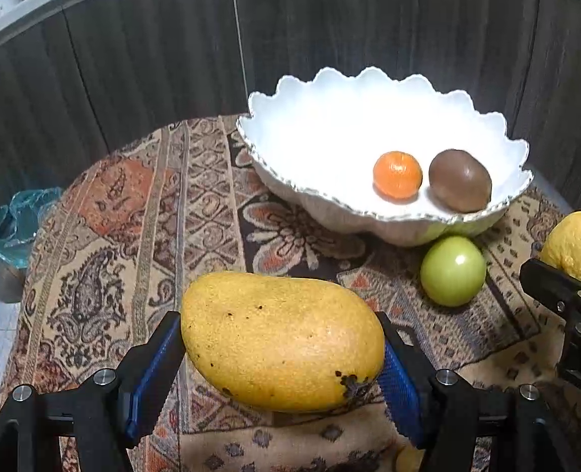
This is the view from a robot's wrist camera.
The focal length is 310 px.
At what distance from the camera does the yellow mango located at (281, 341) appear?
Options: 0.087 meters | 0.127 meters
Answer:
0.087 meters
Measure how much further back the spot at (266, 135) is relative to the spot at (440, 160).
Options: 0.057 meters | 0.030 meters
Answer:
0.057 meters
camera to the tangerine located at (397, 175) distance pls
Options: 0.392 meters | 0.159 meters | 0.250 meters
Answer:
0.250 meters
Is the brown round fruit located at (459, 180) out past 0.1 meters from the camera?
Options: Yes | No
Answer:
Yes
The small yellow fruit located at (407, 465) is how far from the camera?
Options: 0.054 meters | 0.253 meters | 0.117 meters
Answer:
0.117 meters
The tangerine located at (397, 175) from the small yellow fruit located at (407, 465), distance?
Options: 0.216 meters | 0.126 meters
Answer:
0.216 meters
